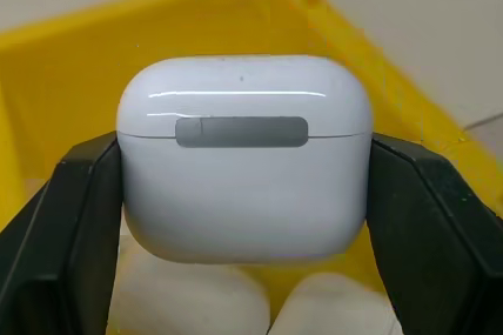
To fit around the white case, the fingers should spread 46 mm.
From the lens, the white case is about 85 mm away.
